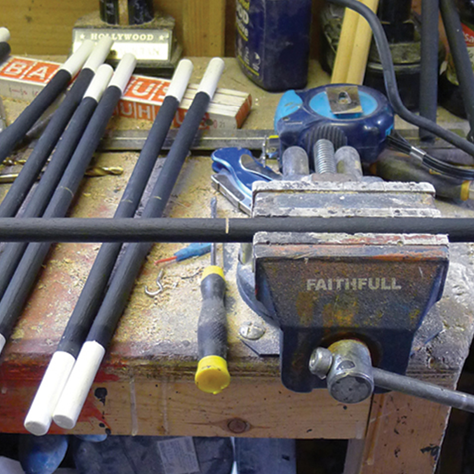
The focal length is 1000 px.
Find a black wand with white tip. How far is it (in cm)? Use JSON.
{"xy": [223, 229], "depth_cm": 49.0}
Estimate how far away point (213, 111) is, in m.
0.731
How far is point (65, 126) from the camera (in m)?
0.687
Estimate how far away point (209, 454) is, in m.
0.724
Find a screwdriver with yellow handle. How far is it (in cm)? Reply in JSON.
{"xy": [212, 327], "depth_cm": 54.5}
